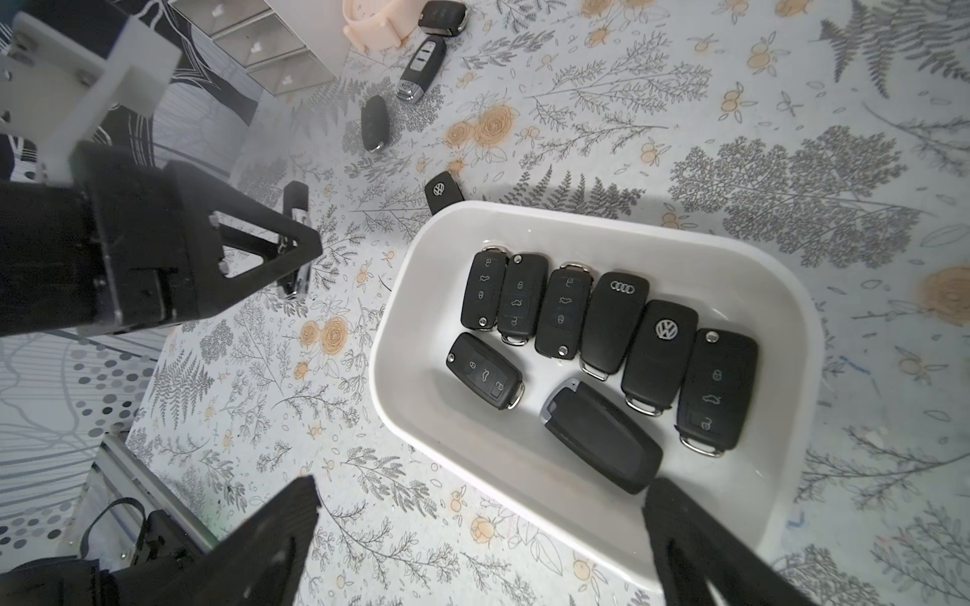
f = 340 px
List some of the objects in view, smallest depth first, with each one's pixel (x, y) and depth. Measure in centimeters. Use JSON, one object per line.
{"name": "black car key", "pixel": [717, 389], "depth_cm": 19.7}
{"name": "black car key", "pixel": [655, 370], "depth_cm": 21.4}
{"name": "black car key", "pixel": [595, 429], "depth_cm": 22.0}
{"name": "black car key", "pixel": [616, 303], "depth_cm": 23.1}
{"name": "black car key", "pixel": [562, 312], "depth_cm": 24.8}
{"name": "white plastic tray", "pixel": [510, 455], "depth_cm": 25.1}
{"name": "black car key", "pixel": [480, 367], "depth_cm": 26.6}
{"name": "black car key", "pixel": [523, 288], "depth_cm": 26.6}
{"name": "black car key", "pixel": [487, 270], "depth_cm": 28.6}
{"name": "black car key", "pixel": [442, 191], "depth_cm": 33.1}
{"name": "black car key", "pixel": [417, 77], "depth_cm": 39.2}
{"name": "black car key", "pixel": [375, 120], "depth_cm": 40.4}
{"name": "white drawer unit", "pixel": [294, 46], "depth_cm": 44.8}

